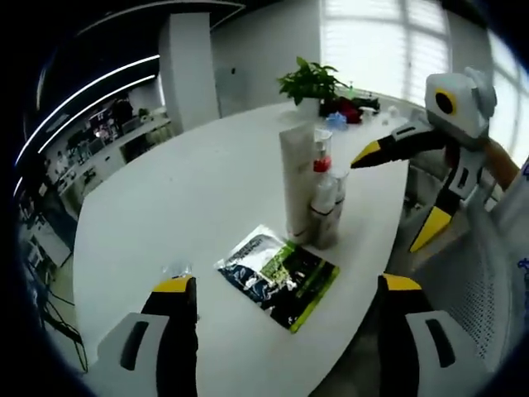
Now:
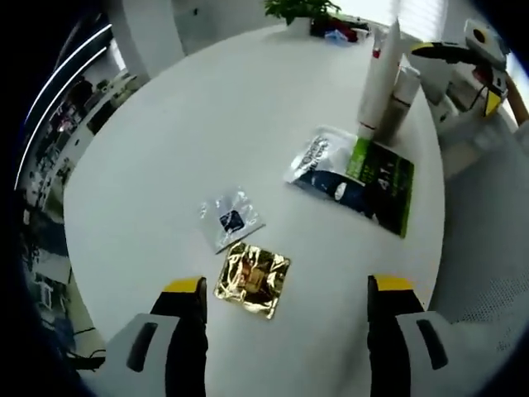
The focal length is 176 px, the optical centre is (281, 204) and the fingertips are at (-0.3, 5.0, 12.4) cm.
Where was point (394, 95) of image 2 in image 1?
[311, 206]
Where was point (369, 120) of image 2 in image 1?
[291, 228]
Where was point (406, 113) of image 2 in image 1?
[330, 221]
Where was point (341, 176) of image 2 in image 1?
[256, 273]
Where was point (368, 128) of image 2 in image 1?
[291, 234]
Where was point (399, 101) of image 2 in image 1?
[316, 211]
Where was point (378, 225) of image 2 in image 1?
[269, 317]
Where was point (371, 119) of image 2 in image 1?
[292, 227]
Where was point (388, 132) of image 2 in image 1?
[314, 238]
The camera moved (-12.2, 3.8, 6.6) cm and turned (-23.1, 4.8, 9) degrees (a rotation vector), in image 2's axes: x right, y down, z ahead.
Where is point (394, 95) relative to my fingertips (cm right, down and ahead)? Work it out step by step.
Match in image 1: (311, 206)
Lens distortion: too large to triangulate
Estimated depth ≈ 14.6 cm
Right of the camera ≈ 13.5 cm
Down from the camera ≈ -12.9 cm
Offset = (right, down, depth) − fingertips = (13.5, -12.9, 14.6) − (-0.3, 5.0, 12.4) = (13.8, -17.9, 2.2) cm
Would closing now pinch that exact spot? no
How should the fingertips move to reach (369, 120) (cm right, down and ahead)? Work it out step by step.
Match in image 1: (291, 228)
Lens distortion: too large to triangulate
Estimated depth ≈ 18.3 cm
Right of the camera ≈ 11.2 cm
Down from the camera ≈ -10.6 cm
Offset = (right, down, depth) − fingertips = (11.2, -10.6, 18.3) − (-0.3, 5.0, 12.4) = (11.5, -15.6, 5.9) cm
Would closing now pinch that exact spot? no
